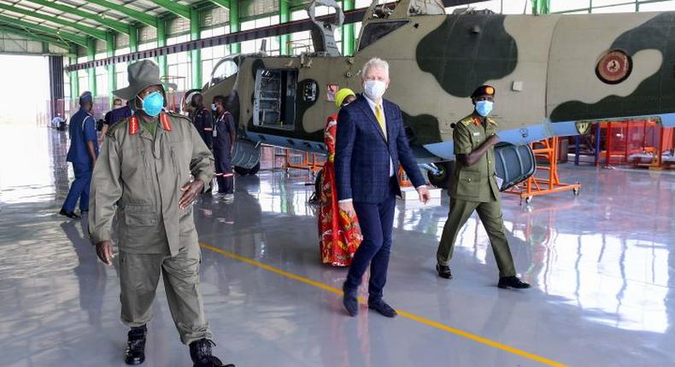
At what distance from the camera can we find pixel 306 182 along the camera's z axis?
504 inches

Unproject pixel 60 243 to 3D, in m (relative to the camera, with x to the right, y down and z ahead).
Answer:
(-3.41, 0.74, 7.01)

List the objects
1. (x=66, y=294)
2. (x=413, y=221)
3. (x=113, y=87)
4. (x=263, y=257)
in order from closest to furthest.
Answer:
(x=66, y=294) → (x=263, y=257) → (x=413, y=221) → (x=113, y=87)

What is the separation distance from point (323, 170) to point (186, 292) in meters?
2.88

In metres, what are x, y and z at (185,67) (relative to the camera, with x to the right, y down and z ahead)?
(-10.18, -7.77, 38.22)

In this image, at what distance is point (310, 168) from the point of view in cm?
1352

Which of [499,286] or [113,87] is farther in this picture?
[113,87]

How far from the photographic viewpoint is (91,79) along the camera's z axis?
167ft

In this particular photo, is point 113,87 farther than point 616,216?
Yes

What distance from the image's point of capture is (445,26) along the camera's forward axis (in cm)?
757

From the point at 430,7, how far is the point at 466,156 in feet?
14.3

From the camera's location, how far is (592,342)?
396 centimetres

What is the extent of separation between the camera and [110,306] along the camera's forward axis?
4762mm

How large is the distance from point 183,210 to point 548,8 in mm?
18759

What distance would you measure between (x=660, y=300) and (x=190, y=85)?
34.8 metres

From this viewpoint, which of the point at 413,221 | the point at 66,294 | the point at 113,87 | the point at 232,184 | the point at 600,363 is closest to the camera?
the point at 600,363

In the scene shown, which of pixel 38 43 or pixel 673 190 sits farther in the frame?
pixel 38 43

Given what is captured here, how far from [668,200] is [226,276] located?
27.6 ft

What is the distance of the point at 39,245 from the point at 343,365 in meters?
4.95

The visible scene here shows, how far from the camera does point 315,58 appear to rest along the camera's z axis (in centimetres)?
888

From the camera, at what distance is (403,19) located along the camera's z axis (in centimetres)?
789

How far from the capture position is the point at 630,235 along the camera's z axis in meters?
7.39

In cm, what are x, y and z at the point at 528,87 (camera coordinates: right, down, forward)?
(234, -118, 699)
